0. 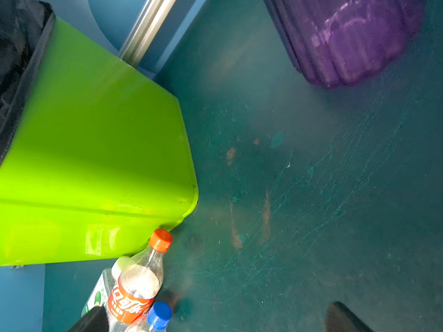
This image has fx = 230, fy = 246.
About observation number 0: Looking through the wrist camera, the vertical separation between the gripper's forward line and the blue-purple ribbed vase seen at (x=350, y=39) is 9.9 centimetres up.
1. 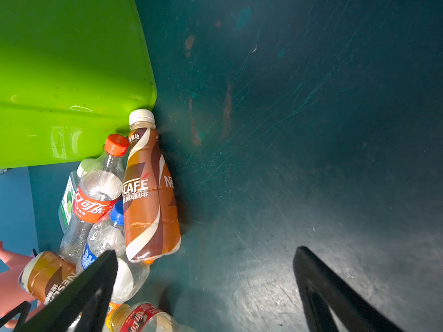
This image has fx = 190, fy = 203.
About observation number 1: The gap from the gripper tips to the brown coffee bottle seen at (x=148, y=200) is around 11.4 centimetres.
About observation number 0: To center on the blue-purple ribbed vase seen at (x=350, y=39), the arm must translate right.
